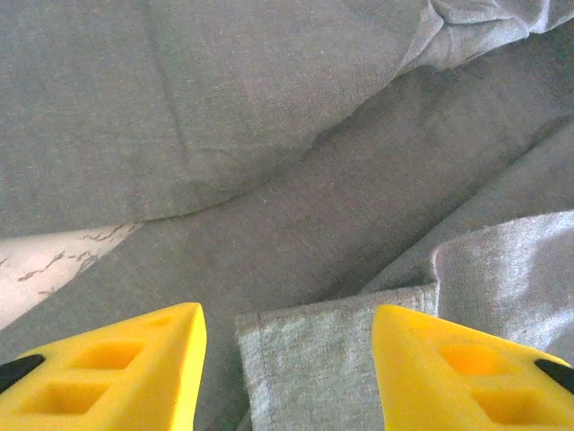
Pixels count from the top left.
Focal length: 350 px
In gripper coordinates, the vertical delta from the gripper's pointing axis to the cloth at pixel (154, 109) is 4.2cm up.
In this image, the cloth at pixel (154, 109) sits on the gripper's left.
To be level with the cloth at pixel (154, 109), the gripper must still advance 6.3cm.
